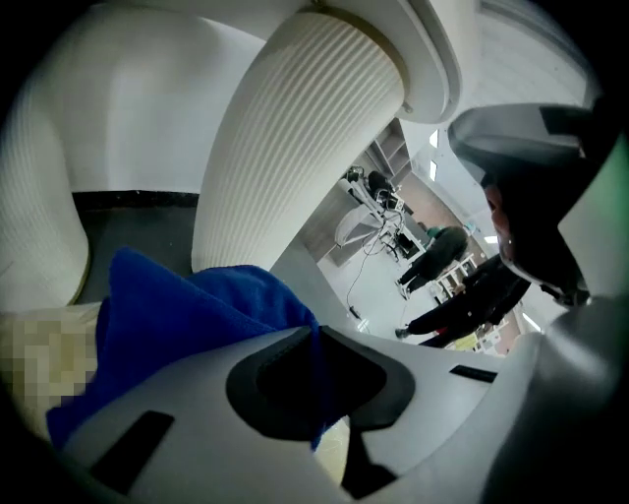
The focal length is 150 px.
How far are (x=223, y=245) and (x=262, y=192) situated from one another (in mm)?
164

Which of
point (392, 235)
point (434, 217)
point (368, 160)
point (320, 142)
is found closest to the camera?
point (320, 142)

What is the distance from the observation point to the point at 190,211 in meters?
0.57

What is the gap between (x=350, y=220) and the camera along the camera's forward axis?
733mm

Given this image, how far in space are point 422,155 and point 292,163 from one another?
500.8 centimetres

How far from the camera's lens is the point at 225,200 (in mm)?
242

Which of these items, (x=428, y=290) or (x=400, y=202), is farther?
(x=428, y=290)

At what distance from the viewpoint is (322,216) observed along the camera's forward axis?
97.2cm

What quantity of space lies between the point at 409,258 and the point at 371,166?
307.9 centimetres

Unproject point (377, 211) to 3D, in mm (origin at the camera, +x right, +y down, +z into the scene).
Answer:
(347, -230, 751)

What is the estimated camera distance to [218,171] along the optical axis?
0.703ft

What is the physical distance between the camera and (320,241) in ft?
3.28

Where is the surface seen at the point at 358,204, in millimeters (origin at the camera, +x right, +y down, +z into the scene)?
(242, -268, 768)

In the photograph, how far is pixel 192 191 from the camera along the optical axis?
529 mm

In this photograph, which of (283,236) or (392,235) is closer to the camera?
(283,236)

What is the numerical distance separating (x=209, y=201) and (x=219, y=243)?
98mm

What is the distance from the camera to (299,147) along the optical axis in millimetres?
194
